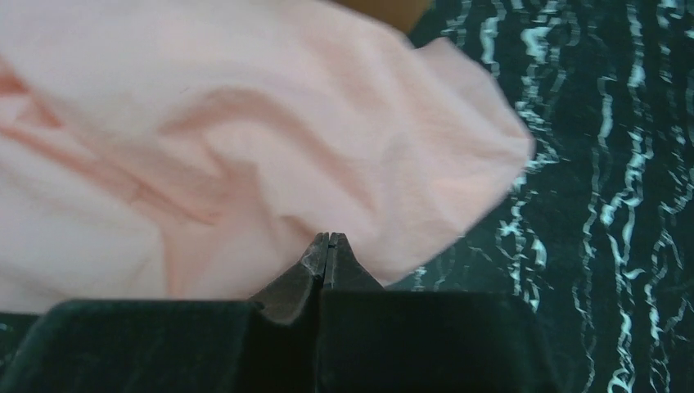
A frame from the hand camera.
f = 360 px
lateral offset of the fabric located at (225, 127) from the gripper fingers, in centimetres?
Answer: Best guess: 5.4 centimetres to the left.
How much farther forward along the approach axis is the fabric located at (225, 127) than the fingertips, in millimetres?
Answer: Roughly 63 millimetres ahead of the tips.
